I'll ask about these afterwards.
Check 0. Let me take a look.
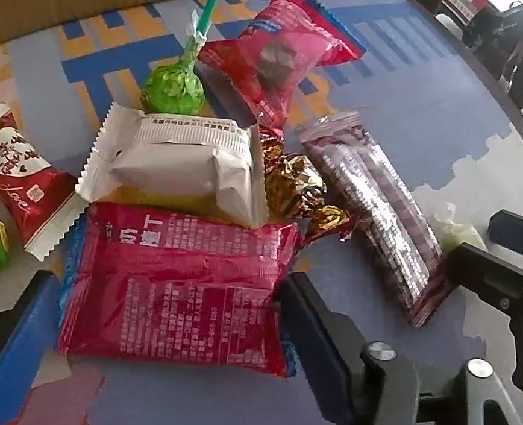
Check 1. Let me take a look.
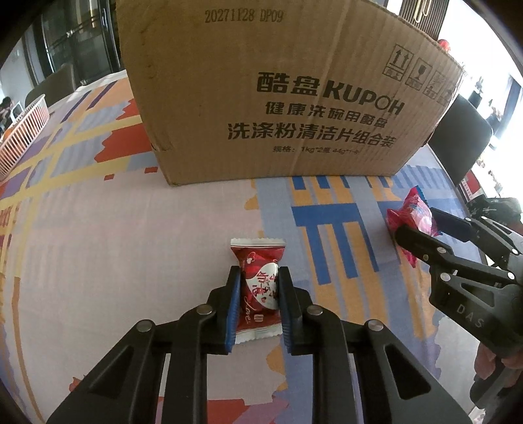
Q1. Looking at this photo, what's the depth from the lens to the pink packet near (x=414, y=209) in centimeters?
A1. Roughly 12.9 centimetres from the viewpoint.

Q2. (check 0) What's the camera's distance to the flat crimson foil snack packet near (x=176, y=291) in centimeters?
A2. 10.9 centimetres or so.

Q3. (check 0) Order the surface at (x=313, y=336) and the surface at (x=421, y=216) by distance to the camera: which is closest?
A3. Going with the surface at (x=313, y=336).

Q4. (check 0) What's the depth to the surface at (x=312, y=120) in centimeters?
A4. 17.5 centimetres from the camera.

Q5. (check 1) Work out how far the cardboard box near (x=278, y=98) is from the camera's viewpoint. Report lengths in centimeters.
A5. Estimated at 9.5 centimetres.

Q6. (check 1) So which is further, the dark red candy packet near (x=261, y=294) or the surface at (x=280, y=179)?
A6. My answer is the surface at (x=280, y=179).

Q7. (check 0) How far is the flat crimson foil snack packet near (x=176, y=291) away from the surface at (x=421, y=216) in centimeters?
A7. approx 11.6 centimetres

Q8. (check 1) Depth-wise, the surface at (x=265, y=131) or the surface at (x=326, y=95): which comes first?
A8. The surface at (x=326, y=95), I think.

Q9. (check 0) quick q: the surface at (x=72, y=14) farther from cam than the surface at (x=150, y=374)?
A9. yes

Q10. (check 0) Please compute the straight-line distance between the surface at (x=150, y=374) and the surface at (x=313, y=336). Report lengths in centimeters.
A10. Roughly 5.8 centimetres in a straight line.

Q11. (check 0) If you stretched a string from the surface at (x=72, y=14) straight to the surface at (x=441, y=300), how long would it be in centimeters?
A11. Best guess: 23.0 centimetres.

